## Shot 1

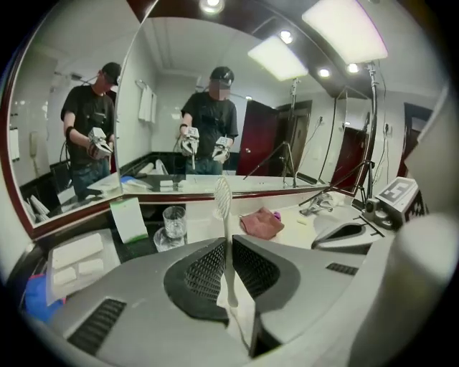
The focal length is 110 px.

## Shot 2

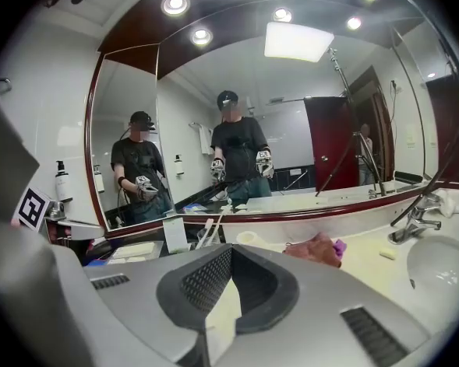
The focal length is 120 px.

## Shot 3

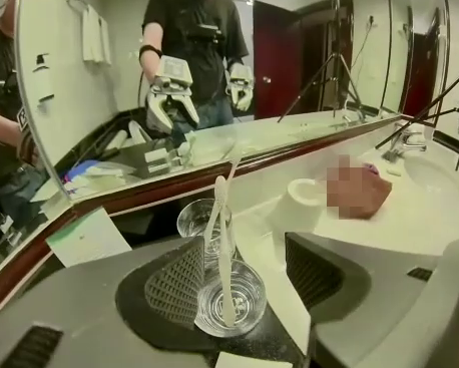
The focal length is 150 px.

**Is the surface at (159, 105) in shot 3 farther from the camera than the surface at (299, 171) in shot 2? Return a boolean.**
false

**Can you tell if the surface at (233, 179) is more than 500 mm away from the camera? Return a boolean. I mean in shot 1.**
true

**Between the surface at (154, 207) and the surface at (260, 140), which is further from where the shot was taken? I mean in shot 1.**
the surface at (260, 140)

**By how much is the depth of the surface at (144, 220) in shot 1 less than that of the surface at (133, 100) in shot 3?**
822 mm

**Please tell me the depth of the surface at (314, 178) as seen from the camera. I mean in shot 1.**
1206 mm

